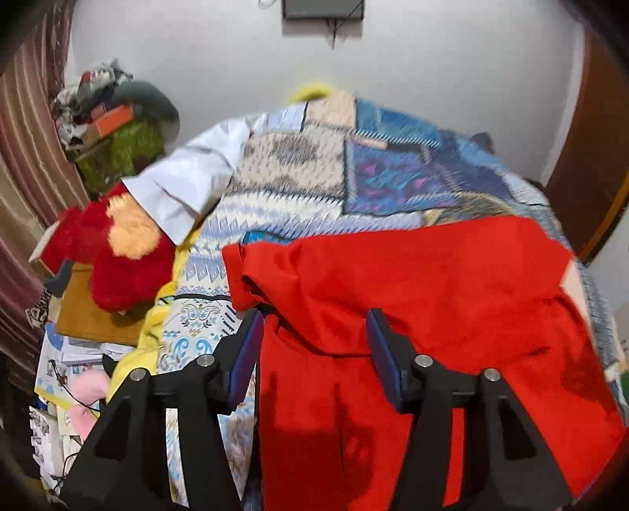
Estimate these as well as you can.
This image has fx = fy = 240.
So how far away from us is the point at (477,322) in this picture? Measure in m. Approx. 0.247 m
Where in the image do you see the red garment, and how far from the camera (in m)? (413,313), 0.268 m
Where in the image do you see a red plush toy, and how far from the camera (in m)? (113,250), 0.298 m
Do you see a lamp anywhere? No
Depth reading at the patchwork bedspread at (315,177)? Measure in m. Approx. 0.455 m
